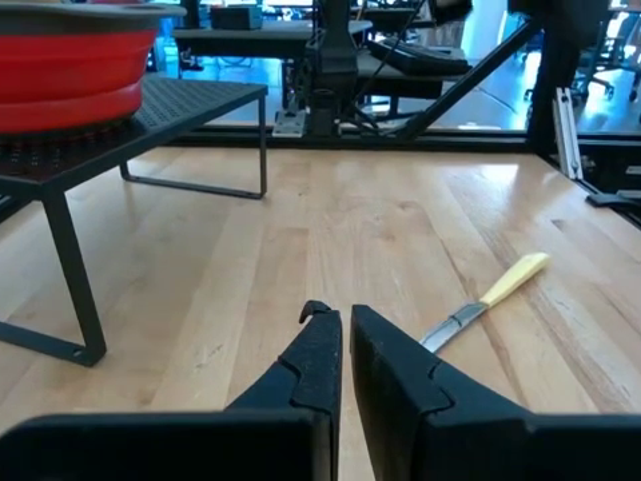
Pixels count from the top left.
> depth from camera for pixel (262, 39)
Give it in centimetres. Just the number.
117.2
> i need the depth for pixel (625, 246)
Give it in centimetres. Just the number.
46.6
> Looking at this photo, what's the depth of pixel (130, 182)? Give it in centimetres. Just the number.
58.4
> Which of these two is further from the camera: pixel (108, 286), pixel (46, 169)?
pixel (108, 286)
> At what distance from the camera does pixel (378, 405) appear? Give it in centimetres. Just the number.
8.0
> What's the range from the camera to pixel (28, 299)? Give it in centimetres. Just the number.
35.2
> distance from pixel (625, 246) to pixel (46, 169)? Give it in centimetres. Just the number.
53.1
